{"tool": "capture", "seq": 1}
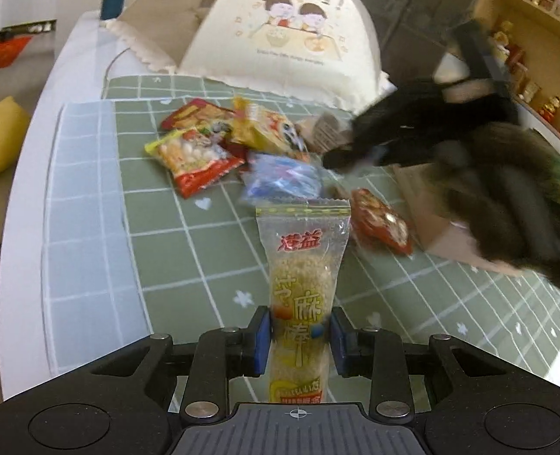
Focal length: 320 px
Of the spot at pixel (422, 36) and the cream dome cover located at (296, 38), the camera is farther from the spot at pixel (422, 36).
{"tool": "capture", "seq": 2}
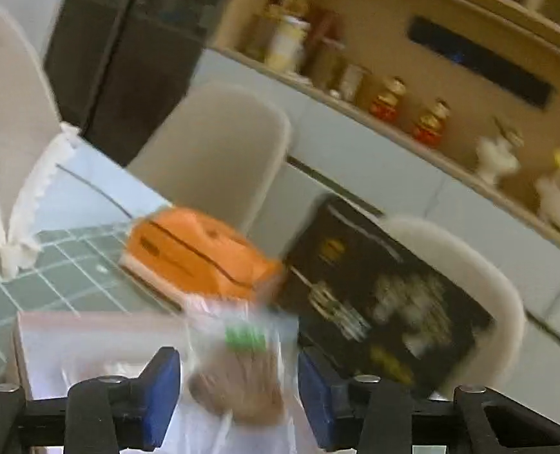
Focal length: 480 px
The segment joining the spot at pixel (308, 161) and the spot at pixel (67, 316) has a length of one hundred eight centimetres.
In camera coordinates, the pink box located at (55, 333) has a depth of thirty-one centimetres.
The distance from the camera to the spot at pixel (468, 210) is one hundred fifteen centimetres.
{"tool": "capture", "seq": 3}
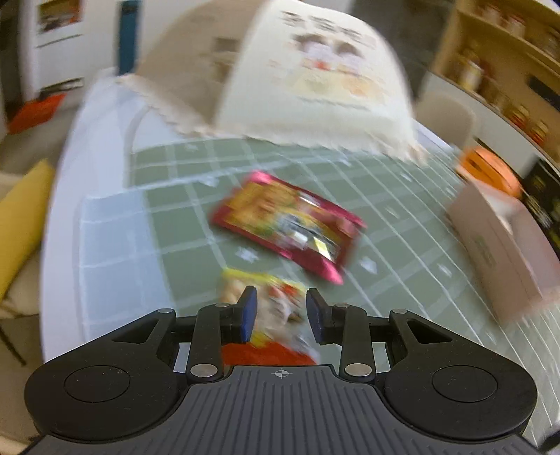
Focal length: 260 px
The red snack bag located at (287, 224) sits twenty-three centimetres from the camera.
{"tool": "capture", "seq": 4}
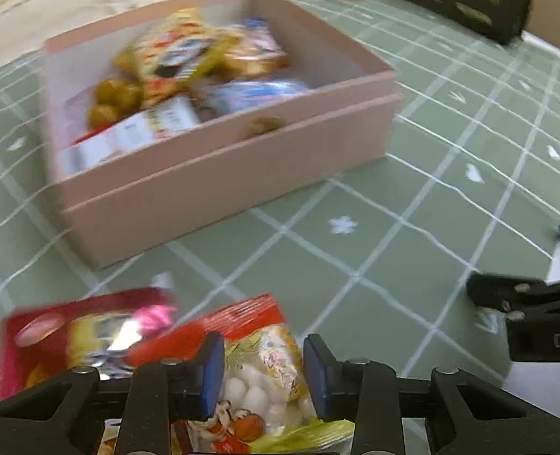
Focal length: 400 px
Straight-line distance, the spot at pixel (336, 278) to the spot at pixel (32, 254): eighteen centimetres.
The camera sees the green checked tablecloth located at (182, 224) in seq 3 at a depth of twenty-two centimetres.
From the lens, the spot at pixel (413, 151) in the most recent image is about twenty-seven centimetres away.
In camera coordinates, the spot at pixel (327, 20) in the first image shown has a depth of fifty-one centimetres.
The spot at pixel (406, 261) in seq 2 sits forty-eight centimetres from the camera.
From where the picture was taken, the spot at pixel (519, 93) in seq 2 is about one hundred twenty-six centimetres away.
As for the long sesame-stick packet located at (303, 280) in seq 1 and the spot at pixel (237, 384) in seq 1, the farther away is the spot at pixel (237, 384) in seq 1.
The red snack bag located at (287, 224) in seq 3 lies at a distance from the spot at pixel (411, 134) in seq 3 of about thirty-six centimetres.
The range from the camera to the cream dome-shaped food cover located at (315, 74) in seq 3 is thirty-four centimetres.
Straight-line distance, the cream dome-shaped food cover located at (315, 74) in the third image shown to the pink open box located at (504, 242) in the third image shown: thirty-five centimetres.
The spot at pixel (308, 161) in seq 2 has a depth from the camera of one hundred thirty-four centimetres.
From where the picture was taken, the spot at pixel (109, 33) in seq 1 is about fifty-five centimetres away.
